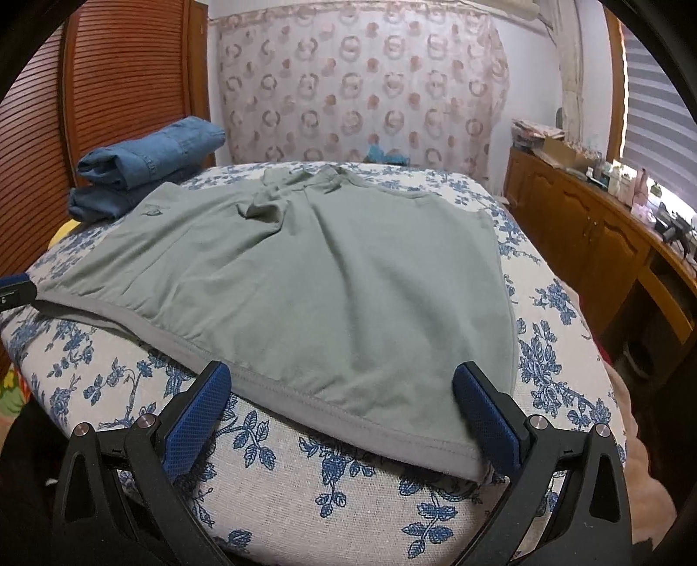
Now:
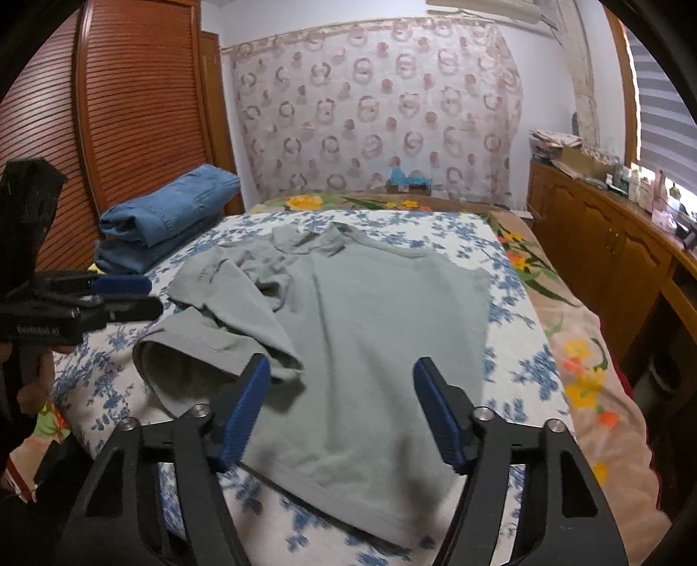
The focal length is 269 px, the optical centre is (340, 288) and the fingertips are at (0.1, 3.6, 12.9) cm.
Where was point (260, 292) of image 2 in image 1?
[254, 218]
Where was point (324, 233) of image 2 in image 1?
[319, 173]
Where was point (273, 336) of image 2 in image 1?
[272, 257]
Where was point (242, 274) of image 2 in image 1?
[230, 206]
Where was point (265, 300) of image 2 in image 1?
[261, 224]
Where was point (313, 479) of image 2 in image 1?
[342, 406]
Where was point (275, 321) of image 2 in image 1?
[273, 243]
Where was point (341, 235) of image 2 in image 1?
[338, 175]
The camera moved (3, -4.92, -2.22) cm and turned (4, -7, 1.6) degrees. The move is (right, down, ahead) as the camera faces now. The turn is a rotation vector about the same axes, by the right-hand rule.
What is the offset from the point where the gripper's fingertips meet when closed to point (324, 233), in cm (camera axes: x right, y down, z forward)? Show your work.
Same point in image 1: (319, 173)
Lens distortion: too large to triangulate
Depth: about 34.4 cm
Right of the camera = (x - centre x) * depth / focal length = (324 - 340) * 34.4 / 269 = -2.0 cm
Down from the camera = (y - centre y) * depth / focal length = (233 - 288) * 34.4 / 269 = -7.0 cm
From the fingertips = (right, down, depth) - fingertips = (-2.0, -7.0, 34.4) - (0.1, 3.6, 12.9) = (-2.1, -10.6, 21.5) cm
Is that point where the fingertips would close? no
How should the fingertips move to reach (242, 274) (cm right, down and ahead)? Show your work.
Same point in image 1: (230, 206)
Lens distortion: too large to triangulate
Depth: about 26.3 cm
Right of the camera: about -10.1 cm
Down from the camera: about -1.4 cm
From the fingertips = (right, down, depth) - fingertips = (-10.1, -1.4, 26.3) - (0.1, 3.6, 12.9) = (-10.2, -5.0, 13.4) cm
Is that point where the fingertips would close? no
